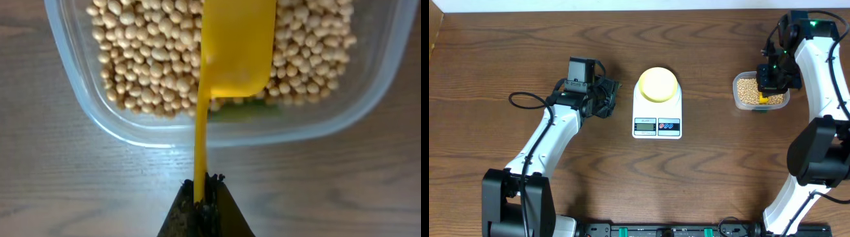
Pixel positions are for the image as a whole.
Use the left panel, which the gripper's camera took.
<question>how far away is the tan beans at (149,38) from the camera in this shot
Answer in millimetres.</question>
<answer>about 137 mm</answer>
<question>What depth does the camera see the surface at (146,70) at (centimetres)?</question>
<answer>about 14.4 cm</answer>
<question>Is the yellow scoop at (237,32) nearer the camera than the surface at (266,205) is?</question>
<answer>yes</answer>
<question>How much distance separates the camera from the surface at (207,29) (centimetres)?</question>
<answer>about 13.0 cm</answer>
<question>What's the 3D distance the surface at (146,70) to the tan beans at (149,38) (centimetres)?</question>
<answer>about 1.8 cm</answer>
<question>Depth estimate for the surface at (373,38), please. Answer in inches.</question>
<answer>about 5.2 in</answer>
